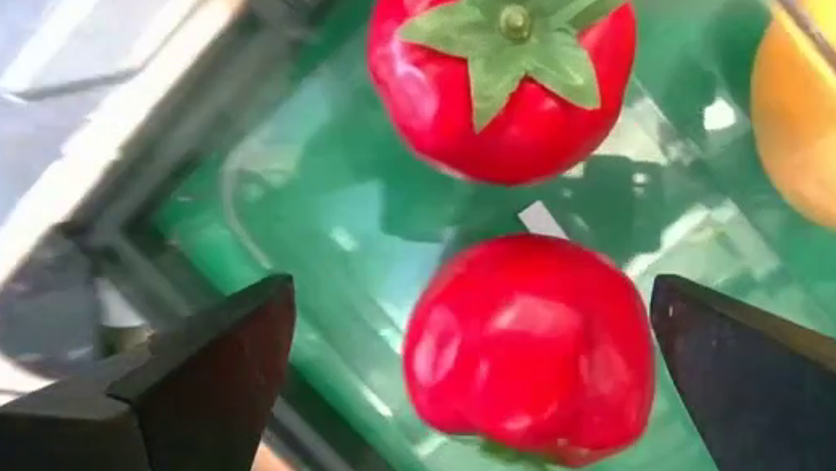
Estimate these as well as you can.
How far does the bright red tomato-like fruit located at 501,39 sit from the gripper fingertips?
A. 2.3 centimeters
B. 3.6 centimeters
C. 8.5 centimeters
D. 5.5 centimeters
D. 5.5 centimeters
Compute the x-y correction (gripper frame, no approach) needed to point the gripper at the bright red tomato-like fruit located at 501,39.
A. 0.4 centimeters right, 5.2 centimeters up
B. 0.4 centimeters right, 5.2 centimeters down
A. 0.4 centimeters right, 5.2 centimeters up
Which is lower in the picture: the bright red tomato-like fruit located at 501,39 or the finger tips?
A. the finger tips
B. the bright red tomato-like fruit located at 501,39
A. the finger tips
